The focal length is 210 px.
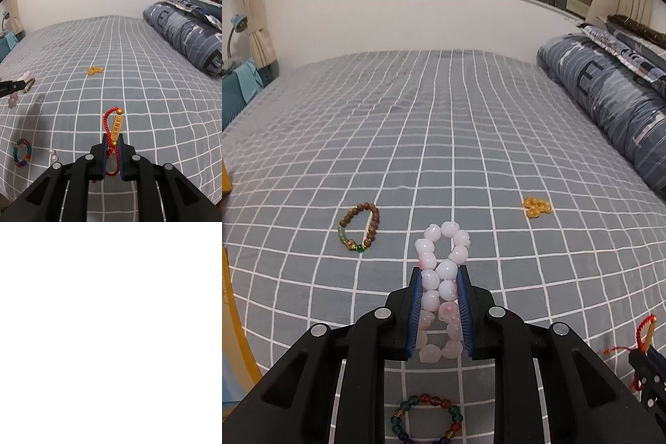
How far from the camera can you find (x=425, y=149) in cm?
34.4

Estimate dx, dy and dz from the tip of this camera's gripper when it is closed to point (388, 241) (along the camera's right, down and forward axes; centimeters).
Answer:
(-5.7, -1.5, 9.5)

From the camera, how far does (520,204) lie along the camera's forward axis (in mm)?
275

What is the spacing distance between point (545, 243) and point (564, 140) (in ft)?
1.12

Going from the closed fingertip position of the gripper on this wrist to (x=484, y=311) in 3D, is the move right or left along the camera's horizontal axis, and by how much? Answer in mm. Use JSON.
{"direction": "right", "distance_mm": 20}

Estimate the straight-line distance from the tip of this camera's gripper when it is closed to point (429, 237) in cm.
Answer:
2.7

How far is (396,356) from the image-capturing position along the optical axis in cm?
6.0

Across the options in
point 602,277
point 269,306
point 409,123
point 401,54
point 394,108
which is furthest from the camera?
point 401,54

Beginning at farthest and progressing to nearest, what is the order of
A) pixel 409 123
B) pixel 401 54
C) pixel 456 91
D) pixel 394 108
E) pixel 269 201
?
pixel 401 54 > pixel 456 91 > pixel 394 108 > pixel 409 123 > pixel 269 201

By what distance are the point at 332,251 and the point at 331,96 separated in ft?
1.94

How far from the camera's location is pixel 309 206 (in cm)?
24.9

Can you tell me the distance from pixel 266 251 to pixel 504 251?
0.30 m

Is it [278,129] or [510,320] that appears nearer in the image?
[510,320]

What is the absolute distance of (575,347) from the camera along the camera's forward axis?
51 millimetres

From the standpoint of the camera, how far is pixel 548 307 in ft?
0.62

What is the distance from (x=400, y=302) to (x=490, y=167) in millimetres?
285

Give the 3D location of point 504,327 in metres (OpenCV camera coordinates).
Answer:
(0.021, 0.037, 0.065)

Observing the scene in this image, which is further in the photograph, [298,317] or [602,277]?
[602,277]

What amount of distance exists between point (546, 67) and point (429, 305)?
1.15 meters

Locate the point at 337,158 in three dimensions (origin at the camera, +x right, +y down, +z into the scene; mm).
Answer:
(-184, -112, 320)

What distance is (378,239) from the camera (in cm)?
22.6

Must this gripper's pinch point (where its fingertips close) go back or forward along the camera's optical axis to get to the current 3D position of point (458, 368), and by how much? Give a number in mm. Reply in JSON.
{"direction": "forward", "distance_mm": 23}

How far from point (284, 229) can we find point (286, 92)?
0.80 metres

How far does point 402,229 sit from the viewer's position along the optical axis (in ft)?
0.78

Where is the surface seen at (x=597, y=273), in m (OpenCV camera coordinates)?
(0.200, 0.065, 0.215)

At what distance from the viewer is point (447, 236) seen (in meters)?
0.14

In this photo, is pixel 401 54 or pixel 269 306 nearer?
pixel 269 306
